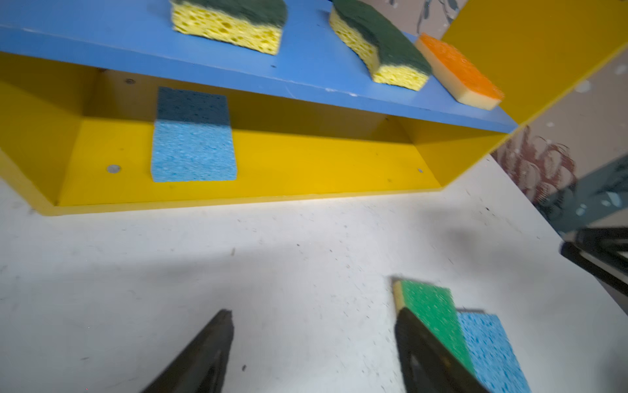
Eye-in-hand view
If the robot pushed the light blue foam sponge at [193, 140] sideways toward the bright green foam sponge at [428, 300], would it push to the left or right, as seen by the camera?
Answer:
right
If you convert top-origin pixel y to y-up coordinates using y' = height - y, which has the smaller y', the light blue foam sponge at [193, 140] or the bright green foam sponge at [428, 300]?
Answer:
the bright green foam sponge
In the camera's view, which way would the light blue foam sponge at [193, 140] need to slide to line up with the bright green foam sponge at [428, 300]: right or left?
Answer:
right
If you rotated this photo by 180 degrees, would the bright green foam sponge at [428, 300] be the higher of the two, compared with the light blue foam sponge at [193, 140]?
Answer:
yes
